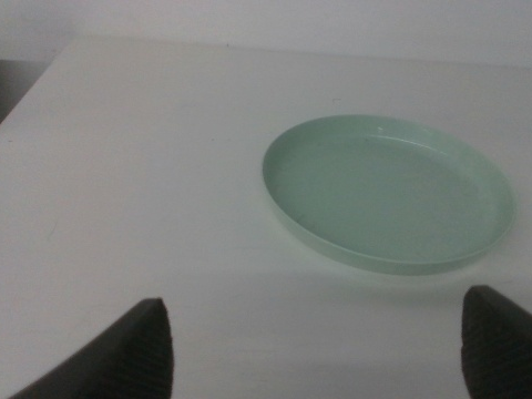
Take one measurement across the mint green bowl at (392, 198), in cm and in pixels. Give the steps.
True size ≈ 18.1 cm
Edge pixels: (263, 173), (512, 218)
Size in the image = √((512 − 263)² + (218 − 173)²) = 253 px
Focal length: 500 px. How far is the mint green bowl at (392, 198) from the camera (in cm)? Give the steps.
Distance from the camera = focal length × true size ÷ size in the image = 500 × 18.1 ÷ 253 = 35.8 cm
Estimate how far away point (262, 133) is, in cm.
44.4
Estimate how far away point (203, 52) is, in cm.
58.4
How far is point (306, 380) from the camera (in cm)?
25.0
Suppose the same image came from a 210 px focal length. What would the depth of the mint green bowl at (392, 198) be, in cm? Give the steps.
Distance from the camera = focal length × true size ÷ size in the image = 210 × 18.1 ÷ 253 = 15.0 cm
